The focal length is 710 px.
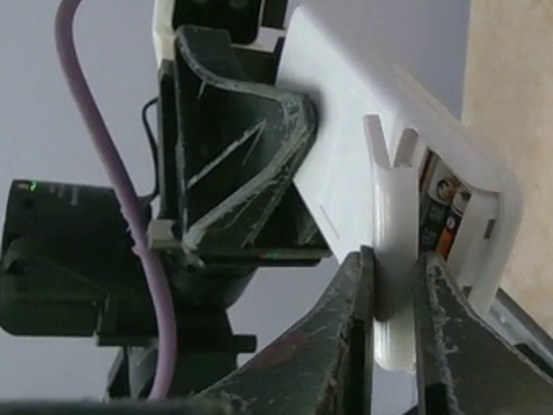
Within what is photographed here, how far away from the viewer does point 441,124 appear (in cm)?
16.1

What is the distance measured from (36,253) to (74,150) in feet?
1.129

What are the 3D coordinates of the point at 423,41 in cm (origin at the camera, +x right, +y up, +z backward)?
(14.8, 16.7, -68.6)

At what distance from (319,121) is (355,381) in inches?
5.42

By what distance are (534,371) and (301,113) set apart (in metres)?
0.139

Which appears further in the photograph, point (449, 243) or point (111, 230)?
point (111, 230)

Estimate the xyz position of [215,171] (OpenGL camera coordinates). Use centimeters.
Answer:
(-2.0, 1.3, -26.1)

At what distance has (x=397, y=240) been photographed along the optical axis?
139 millimetres

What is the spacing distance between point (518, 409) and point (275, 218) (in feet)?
0.685

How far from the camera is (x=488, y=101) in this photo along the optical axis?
0.618m

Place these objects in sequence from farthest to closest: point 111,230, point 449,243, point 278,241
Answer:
point 111,230, point 278,241, point 449,243

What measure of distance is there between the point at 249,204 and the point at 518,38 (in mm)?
403

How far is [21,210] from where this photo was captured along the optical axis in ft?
1.112

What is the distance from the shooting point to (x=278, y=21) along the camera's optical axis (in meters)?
0.352

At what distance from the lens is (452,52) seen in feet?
2.285

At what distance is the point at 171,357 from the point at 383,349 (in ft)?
0.848

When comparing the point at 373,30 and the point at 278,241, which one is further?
the point at 373,30

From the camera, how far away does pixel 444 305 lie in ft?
0.349

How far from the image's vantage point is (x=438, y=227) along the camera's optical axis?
153mm

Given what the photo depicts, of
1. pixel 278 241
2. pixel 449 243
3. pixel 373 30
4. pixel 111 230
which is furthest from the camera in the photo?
pixel 373 30

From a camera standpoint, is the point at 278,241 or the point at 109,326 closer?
the point at 278,241

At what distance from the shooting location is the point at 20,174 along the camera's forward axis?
66.5 centimetres

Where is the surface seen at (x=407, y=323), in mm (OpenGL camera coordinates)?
(25, -22, -132)
